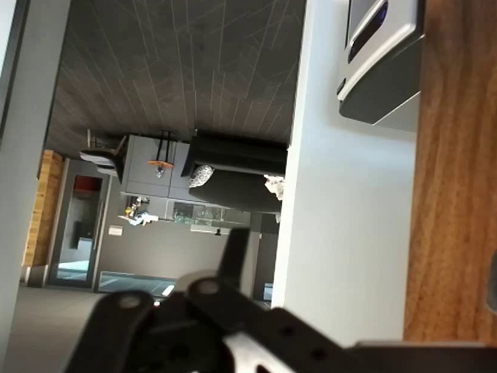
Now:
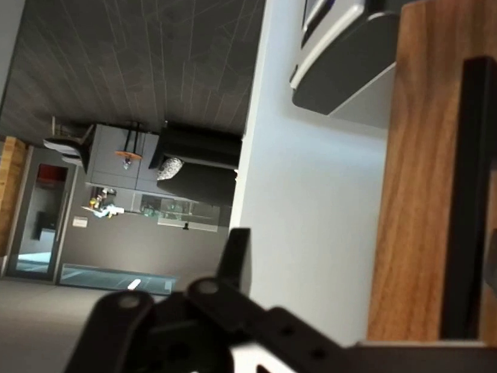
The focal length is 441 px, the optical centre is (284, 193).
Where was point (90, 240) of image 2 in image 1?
[125, 248]
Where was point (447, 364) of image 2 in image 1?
on the gripper
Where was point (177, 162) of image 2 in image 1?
[208, 169]
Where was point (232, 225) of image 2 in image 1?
[281, 230]
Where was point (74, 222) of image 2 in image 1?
[110, 231]
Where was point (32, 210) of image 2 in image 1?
[70, 220]
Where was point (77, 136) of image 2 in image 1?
[111, 147]
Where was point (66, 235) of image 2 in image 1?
[102, 243]
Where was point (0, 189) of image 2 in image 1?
[40, 200]
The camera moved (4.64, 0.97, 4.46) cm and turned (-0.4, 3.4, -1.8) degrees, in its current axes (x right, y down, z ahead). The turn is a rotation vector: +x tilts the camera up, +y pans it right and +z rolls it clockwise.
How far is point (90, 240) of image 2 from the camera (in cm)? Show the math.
Same point in image 1: (125, 248)
Lens distortion: small
Corrected for the turn = (125, 248) rotated by (0.4, -3.4, 1.8) degrees = (93, 241)
Disparity in x = 93 - 90 = 3 px, too small to triangulate
Depth ≈ 690.6 cm
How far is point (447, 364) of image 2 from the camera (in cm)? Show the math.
Same point in image 1: it moves with the camera, so can't triangulate
Depth ≈ 9.0 cm
